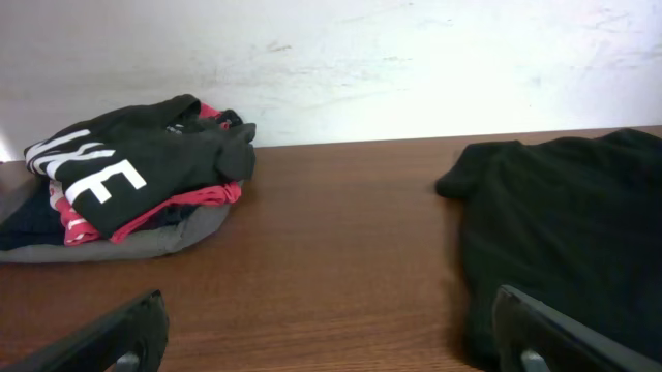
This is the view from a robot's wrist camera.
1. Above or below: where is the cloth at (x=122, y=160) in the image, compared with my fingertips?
The cloth at (x=122, y=160) appears above the fingertips in the image.
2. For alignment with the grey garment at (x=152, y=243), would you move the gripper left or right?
Relative to the end effector, the grey garment at (x=152, y=243) falls on the left.
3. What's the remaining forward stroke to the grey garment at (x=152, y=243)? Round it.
The along-axis distance from the fingertips to the grey garment at (x=152, y=243) works out to 22 centimeters.
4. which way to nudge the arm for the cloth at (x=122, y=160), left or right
To grasp the cloth at (x=122, y=160), the jaws have to slide left.
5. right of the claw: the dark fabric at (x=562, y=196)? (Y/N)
Y
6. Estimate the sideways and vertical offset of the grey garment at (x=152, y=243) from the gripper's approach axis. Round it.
The sideways and vertical offset from the gripper's axis to the grey garment at (x=152, y=243) is 19 centimeters left and 14 centimeters down.
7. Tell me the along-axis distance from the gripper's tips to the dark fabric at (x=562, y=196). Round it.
Projected onto the approach axis, the distance from the fingertips to the dark fabric at (x=562, y=196) comes to 31 centimeters.
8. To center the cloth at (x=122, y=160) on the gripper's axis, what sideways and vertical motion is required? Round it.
To center the cloth at (x=122, y=160) on the tool axis, the gripper moves 22 centimeters left and 6 centimeters down.
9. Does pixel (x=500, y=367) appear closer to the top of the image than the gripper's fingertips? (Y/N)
N.
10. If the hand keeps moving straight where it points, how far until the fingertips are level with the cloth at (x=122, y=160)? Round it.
Only counting the approach direction, the cloth at (x=122, y=160) is forward of the fingertip plane by 26 centimeters.
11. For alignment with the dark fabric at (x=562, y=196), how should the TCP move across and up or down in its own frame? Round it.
The in-plane displacement from the gripper axis to the dark fabric at (x=562, y=196) amounts to 30 centimeters right and 13 centimeters down.
